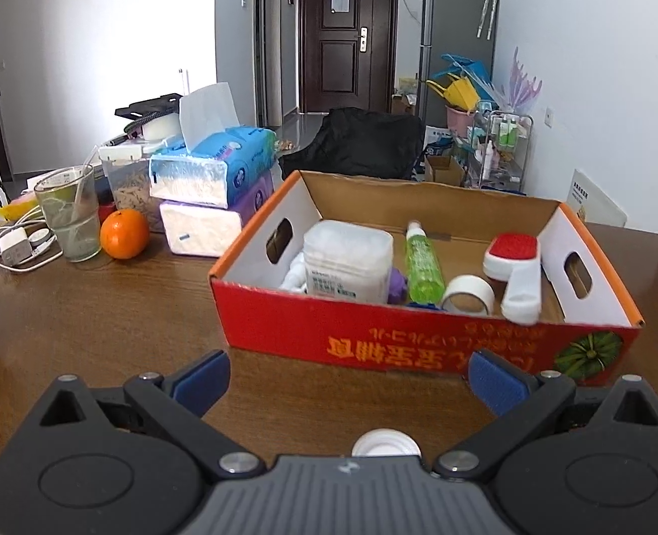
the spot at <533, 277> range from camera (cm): 26
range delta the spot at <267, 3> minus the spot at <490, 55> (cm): 82
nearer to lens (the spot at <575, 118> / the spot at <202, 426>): spot at <202, 426>
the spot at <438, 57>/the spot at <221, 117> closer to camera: spot at <221, 117>
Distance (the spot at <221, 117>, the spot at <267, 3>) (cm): 375
